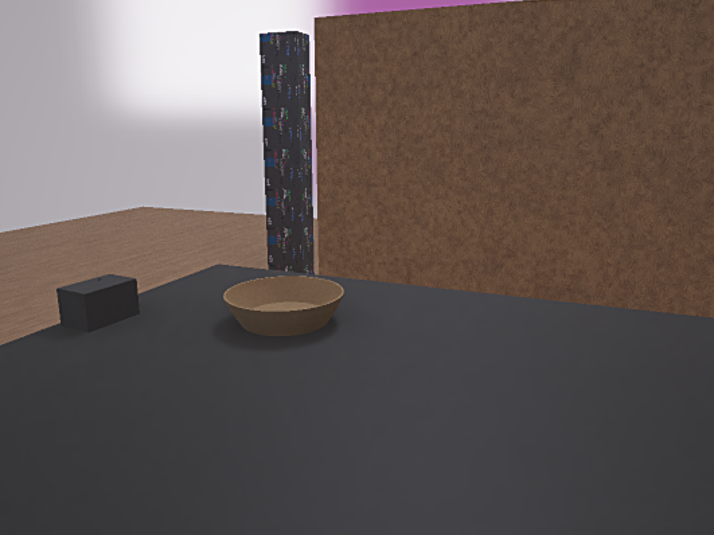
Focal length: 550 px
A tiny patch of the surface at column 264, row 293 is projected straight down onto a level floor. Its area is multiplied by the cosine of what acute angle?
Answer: ~61 degrees.
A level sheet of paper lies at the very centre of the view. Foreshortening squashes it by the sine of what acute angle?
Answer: ~15 degrees.
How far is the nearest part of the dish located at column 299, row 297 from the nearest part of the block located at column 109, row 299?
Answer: ~97 mm.
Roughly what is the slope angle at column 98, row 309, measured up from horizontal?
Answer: ~90 degrees.
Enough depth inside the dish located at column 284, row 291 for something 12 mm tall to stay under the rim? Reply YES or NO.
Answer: YES.
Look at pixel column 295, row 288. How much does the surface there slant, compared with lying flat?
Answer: ~63 degrees.
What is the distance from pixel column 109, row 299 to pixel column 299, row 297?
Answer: ~189 mm.
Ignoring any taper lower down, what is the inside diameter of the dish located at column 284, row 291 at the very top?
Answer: ~115 mm.
